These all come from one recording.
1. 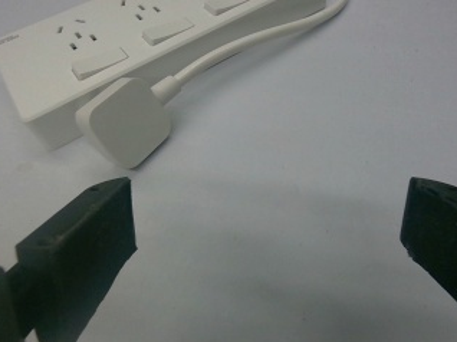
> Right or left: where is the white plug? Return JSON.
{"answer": "left"}
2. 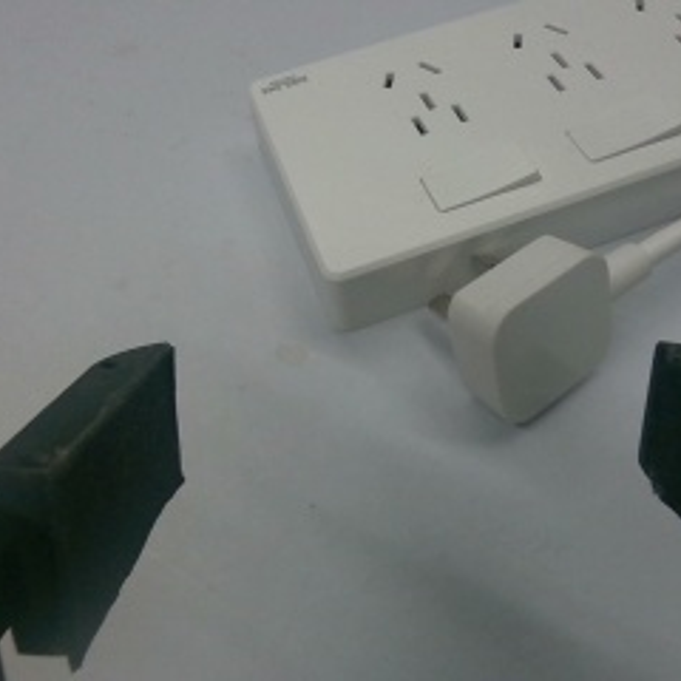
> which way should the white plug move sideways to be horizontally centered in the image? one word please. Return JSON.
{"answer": "left"}
